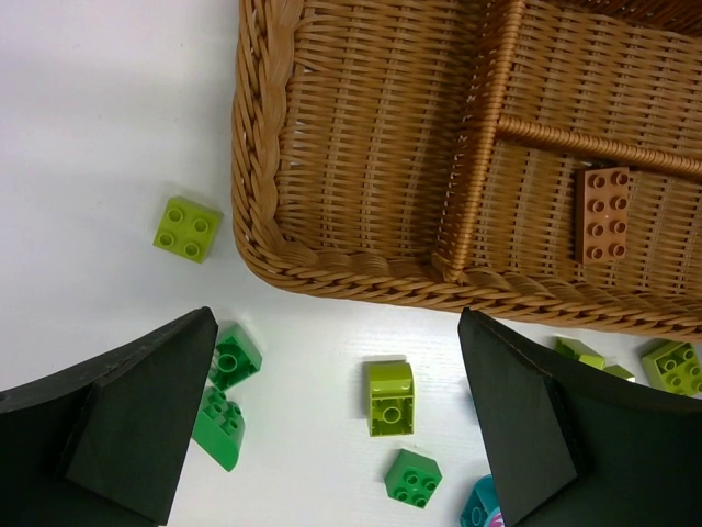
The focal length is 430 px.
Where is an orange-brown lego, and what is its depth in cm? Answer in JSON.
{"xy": [600, 189], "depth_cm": 28.0}
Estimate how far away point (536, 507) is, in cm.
9.0
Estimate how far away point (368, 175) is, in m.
0.28
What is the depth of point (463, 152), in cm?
25.7
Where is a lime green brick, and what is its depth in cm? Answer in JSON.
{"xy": [189, 225], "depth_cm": 26.2}
